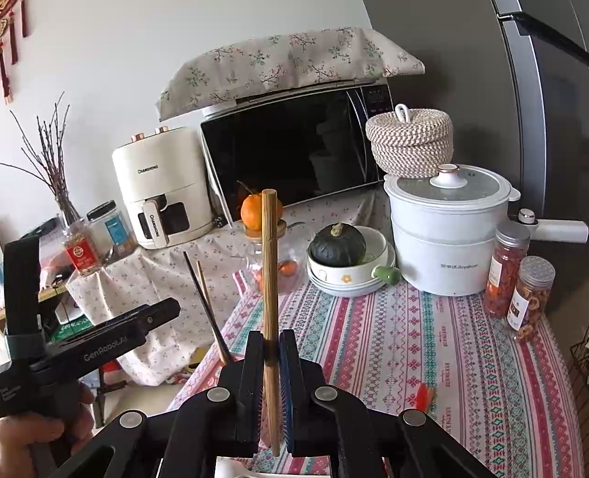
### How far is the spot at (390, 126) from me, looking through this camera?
roughly 44.6 centimeters

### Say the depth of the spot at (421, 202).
roughly 38.7 centimeters

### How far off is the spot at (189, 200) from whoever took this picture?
roughly 66.6 centimeters

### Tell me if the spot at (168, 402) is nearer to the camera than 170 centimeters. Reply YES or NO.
YES

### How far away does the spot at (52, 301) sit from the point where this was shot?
roughly 70.4 centimeters

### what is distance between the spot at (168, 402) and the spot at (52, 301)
roughly 54.5 centimeters

